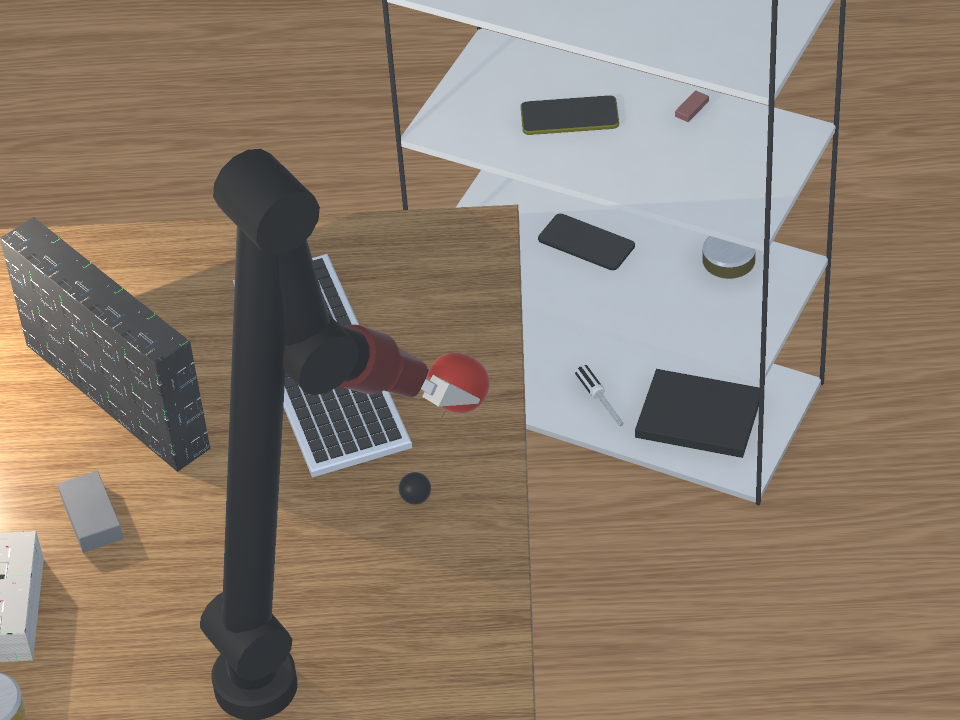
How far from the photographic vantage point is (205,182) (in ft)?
16.614

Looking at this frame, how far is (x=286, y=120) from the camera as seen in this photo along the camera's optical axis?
203.54 inches

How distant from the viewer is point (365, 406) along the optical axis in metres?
3.422

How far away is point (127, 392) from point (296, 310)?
2.213ft

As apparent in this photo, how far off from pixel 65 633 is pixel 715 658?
1.349 m

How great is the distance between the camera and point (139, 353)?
3.263m

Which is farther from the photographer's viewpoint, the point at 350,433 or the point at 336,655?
the point at 350,433

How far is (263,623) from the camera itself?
303.9cm

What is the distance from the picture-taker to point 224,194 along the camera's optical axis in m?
2.665

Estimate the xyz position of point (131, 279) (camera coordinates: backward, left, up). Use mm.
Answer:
(-3623, 461, 107)

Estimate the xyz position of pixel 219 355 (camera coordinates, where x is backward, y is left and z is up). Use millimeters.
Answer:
(-3519, 335, 6)

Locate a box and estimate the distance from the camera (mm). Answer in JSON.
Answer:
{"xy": [107, 343], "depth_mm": 3325}

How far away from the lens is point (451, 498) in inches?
131.27

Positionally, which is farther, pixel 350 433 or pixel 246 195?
pixel 350 433

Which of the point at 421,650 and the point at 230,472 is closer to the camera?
the point at 230,472

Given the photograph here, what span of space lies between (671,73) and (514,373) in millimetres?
631

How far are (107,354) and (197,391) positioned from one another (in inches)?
4.79

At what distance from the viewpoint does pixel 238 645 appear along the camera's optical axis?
9.950ft
